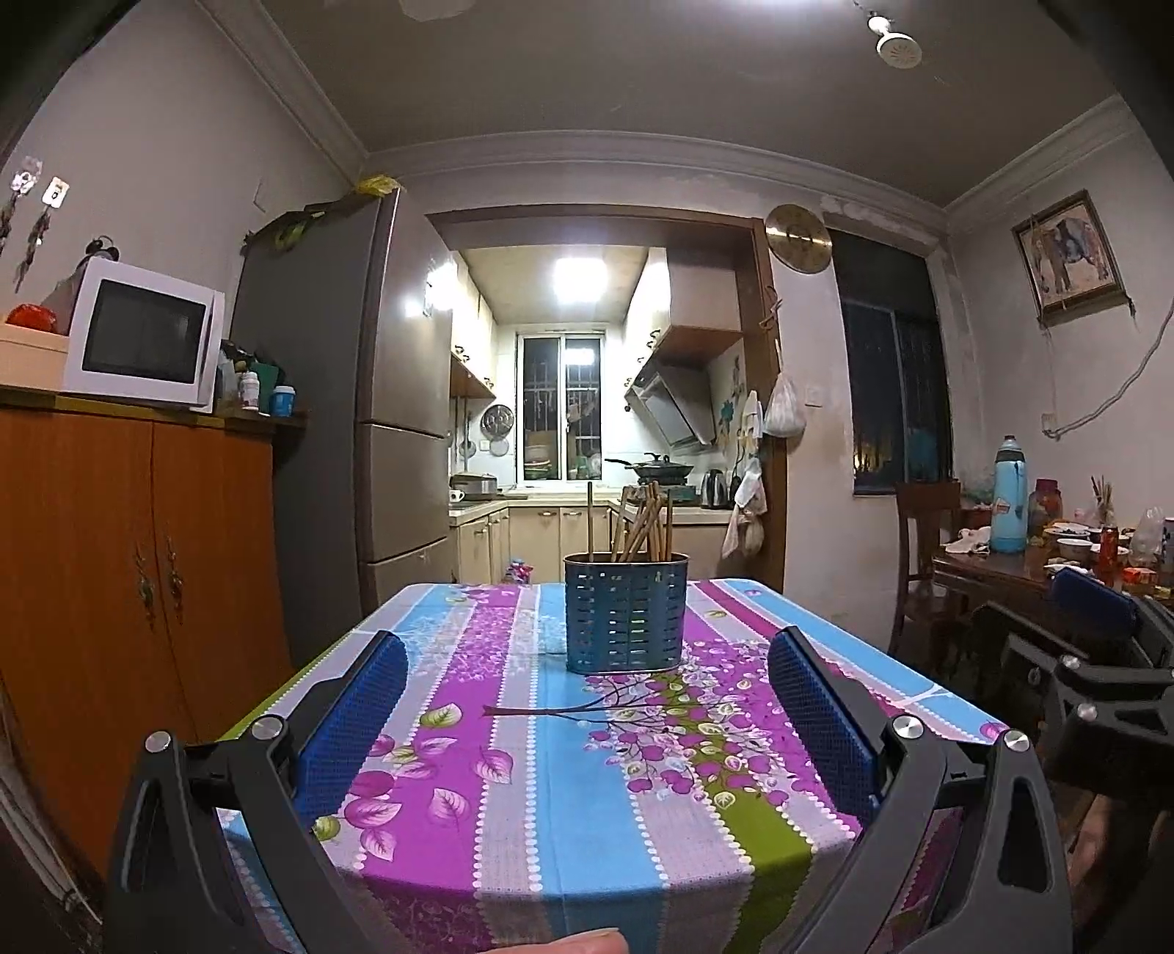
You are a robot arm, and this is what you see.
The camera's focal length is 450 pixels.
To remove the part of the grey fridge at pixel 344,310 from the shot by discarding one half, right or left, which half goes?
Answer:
Left.
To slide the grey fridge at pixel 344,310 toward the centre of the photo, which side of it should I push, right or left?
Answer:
Left.
